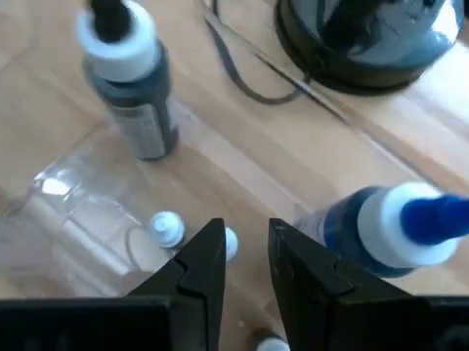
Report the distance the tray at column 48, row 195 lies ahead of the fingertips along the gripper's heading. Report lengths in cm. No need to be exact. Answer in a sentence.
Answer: The remaining forward travel before the fingers are even with the tray at column 48, row 195 is 8 cm.
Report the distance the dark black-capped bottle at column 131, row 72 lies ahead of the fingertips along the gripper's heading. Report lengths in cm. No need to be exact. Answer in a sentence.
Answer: The remaining forward travel before the fingers are even with the dark black-capped bottle at column 131, row 72 is 3 cm.
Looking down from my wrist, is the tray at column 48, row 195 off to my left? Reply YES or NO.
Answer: YES
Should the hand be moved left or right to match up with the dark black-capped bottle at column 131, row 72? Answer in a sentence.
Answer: For alignment with the dark black-capped bottle at column 131, row 72, the direction of travel is left.
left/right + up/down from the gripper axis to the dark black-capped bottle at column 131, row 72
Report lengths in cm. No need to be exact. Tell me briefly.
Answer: Move 4 cm left and 5 cm up.
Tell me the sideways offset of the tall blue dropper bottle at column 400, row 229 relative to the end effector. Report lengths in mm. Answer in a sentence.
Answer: I need to move sideways to line up with the tall blue dropper bottle at column 400, row 229, and the move is 49 mm right.
